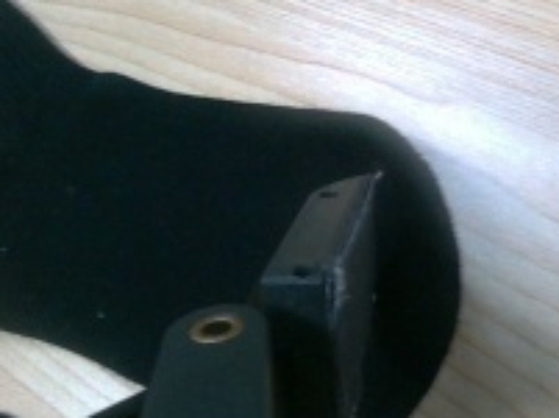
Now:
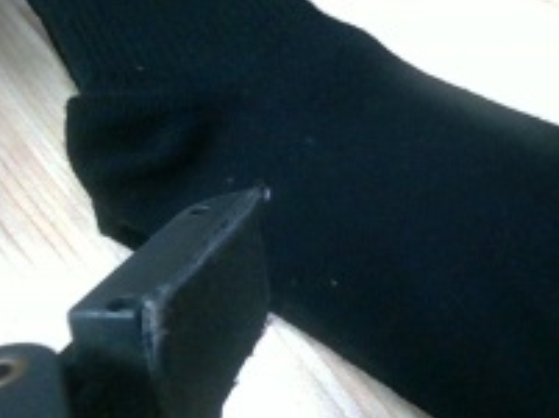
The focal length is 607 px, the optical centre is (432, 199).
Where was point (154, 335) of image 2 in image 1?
on the gripper
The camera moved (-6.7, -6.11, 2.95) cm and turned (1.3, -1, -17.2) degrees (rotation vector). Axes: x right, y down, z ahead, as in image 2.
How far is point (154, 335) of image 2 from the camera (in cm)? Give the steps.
Same point in image 1: it moves with the camera, so can't triangulate
Depth by eye ≈ 6.5 cm
